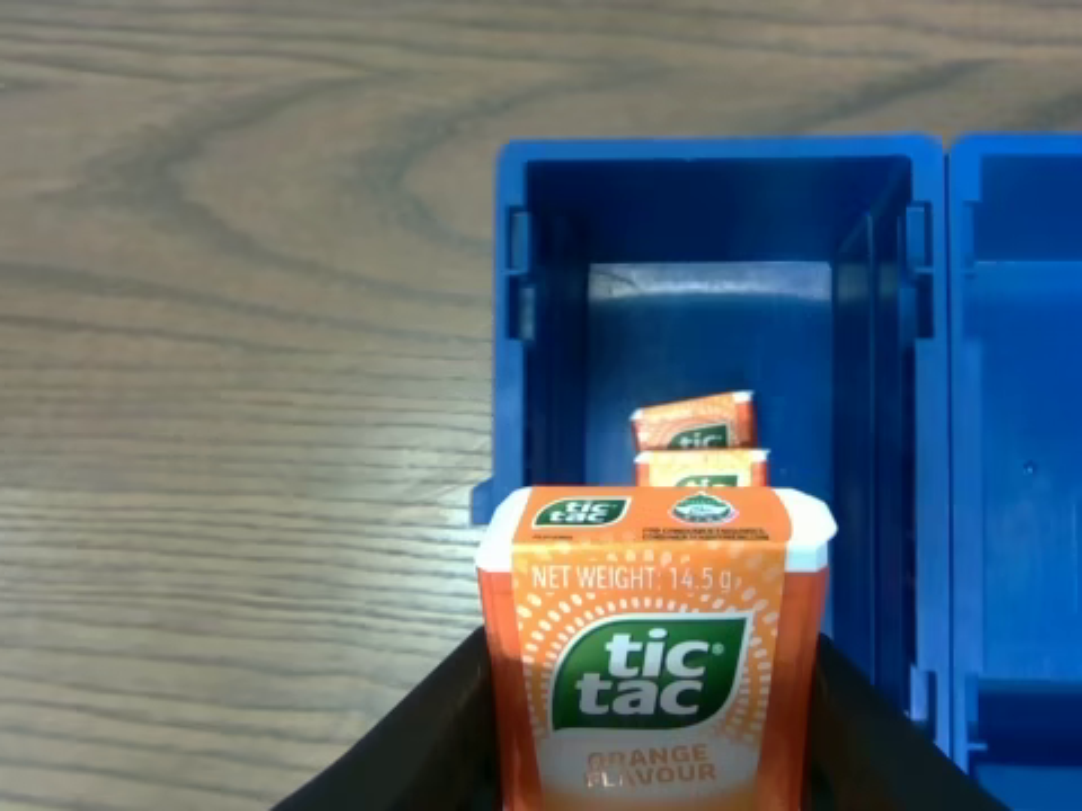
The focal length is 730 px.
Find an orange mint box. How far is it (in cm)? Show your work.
Pixel: (650, 584)
Edge pixels: (490, 648), (814, 648)
Span in pixels = 814 - 490 = 324 px
Actual span ~ 3.4 cm
Distance from the camera = focal length * actual span / span in pixels = 730 * 3.4 / 324 = 7.7 cm
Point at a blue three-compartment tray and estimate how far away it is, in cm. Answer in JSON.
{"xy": [1038, 323], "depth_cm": 22.5}
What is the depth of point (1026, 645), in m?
0.220
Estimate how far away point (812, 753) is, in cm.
6.7
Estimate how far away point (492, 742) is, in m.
0.083
